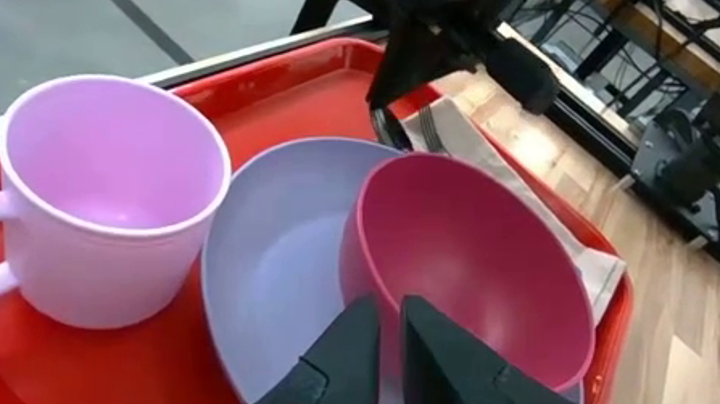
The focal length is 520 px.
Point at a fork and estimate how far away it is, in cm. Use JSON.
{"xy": [430, 126], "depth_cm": 48.2}
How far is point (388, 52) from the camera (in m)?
0.395
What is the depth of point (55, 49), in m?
1.525
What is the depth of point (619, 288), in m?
0.452
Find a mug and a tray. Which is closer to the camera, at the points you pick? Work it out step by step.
Mug: at (115, 166), depth ~ 25.9 cm
Tray: at (15, 367), depth ~ 22.9 cm
Comparison: 22.9 < 25.9
Closer to the camera: tray
